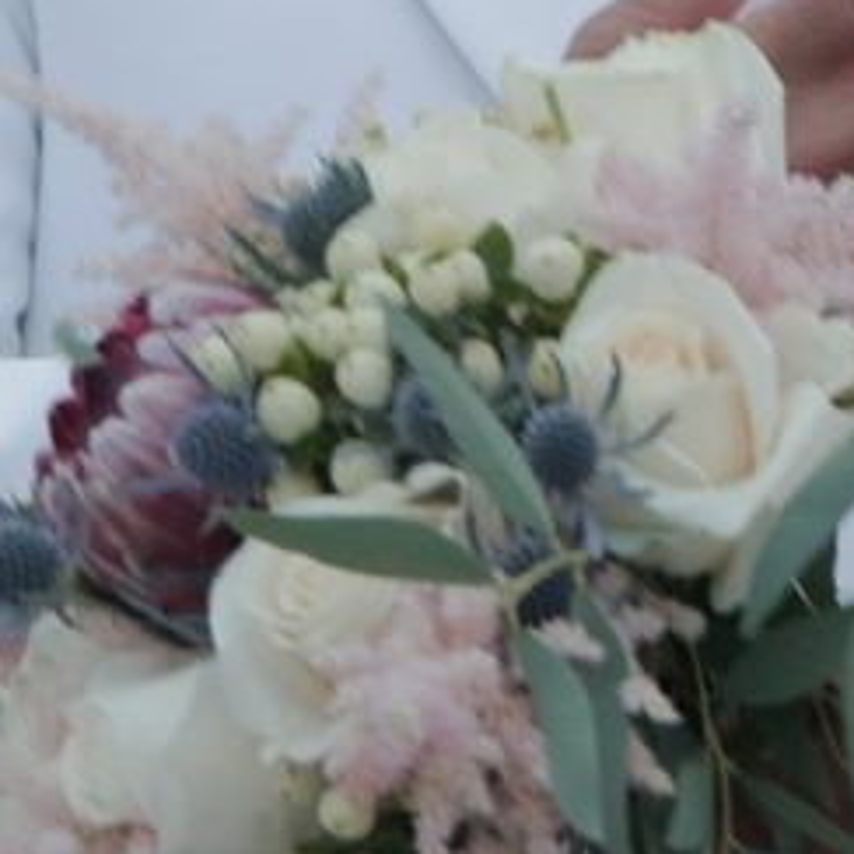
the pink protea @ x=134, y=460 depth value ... 52.9 in
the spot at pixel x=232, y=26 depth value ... 68.0 in
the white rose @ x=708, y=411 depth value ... 52.2 in
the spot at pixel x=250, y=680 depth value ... 51.6 in
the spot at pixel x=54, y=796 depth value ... 52.8 in
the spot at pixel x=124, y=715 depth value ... 52.3 in
